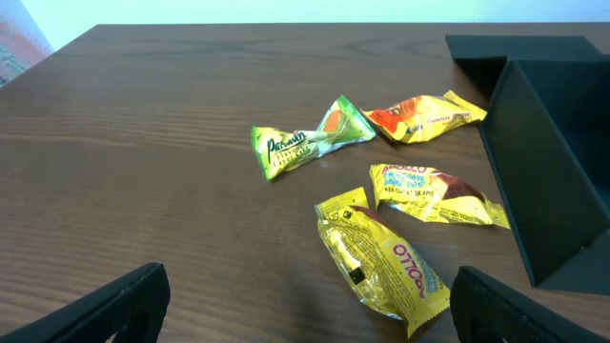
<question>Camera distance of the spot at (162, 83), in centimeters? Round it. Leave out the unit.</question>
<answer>45</answer>
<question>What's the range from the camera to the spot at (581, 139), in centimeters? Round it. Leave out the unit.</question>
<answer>31</answer>
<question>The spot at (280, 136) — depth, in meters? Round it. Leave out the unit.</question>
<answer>0.30</answer>
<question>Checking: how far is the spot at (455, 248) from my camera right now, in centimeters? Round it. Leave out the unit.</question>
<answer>24</answer>
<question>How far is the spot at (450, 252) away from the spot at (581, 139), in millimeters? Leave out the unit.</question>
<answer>206</answer>
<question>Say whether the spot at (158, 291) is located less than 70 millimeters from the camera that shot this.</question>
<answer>No.</answer>
